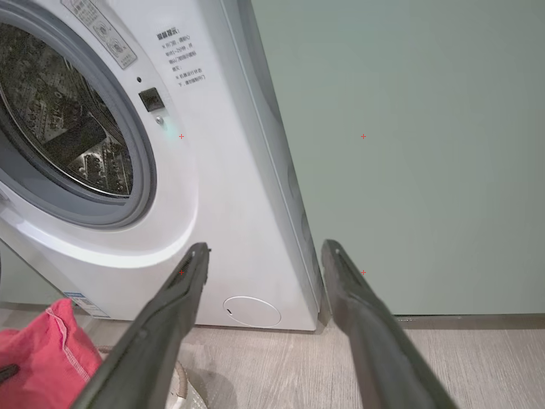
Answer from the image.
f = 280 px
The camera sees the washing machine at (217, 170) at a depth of 32 cm.
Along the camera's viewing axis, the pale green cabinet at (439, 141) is 26 cm out.
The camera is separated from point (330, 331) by 54 cm.
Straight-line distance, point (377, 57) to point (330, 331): 49 cm.
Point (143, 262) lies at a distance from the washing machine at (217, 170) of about 28 cm.
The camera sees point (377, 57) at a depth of 23 cm.
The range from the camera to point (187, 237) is 41 cm.
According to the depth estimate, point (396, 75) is 23 cm from the camera.
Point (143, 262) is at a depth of 49 cm.
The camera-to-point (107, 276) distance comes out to 54 cm.
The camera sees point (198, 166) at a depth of 32 cm.
